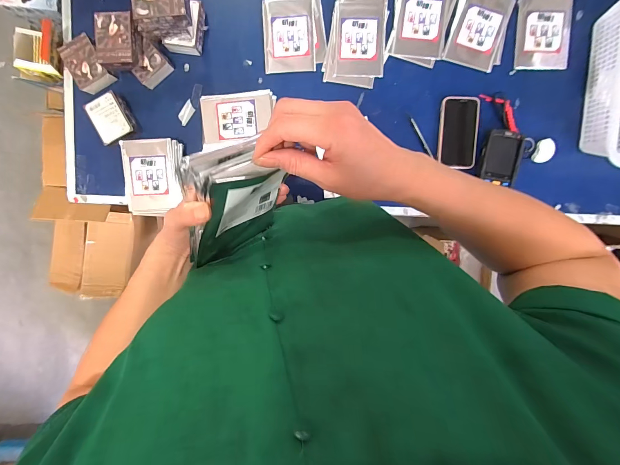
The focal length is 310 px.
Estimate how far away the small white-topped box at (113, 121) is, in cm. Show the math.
Opposite edges: (99, 96), (122, 138)
True size parallel to the image plane ≈ 10.4 cm
Size in pixels = √((122 - 99)² + (138 - 96)²) = 48 px
Distance from the camera = focal length × true size / size in pixels = 310 × 10.4 / 48 = 67.2 cm
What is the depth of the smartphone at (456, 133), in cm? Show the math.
Opposite edges: (461, 96), (456, 169)
True size parallel to the image plane ≈ 15.9 cm
Size in pixels = √((461 - 456)² + (169 - 96)²) = 73 px
Distance from the camera = focal length × true size / size in pixels = 310 × 15.9 / 73 = 67.5 cm
